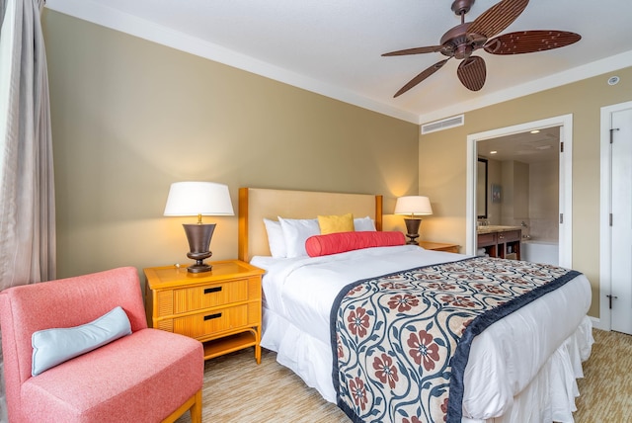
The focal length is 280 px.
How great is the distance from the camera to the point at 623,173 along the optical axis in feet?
9.00

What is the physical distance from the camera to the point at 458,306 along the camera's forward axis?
127 cm

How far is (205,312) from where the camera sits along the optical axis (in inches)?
77.9

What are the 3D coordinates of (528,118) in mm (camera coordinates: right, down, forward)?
(2522, -1106, 3328)

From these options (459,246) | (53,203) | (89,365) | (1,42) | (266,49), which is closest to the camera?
(89,365)

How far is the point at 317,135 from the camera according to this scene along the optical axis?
333 centimetres

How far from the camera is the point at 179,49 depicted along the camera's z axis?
245 centimetres

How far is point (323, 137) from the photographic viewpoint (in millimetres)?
3377

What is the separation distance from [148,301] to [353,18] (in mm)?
2802

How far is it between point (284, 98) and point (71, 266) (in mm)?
2399

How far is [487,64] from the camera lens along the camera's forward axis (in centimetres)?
294

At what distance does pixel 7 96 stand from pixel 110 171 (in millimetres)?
811

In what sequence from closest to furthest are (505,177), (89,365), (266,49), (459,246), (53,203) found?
1. (89,365)
2. (53,203)
3. (266,49)
4. (459,246)
5. (505,177)

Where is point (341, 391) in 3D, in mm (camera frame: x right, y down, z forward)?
(137, 980, 1527)

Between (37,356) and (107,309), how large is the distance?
15.5 inches

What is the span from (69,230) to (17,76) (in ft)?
3.38

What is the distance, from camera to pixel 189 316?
6.28 ft

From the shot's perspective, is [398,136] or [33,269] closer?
[33,269]

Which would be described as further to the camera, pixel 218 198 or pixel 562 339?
pixel 218 198

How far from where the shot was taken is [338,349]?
60.3 inches

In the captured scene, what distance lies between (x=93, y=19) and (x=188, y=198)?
1.53 m

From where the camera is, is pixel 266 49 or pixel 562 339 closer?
pixel 562 339

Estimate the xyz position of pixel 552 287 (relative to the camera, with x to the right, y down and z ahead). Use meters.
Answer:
(1.38, 0.44, 1.64)
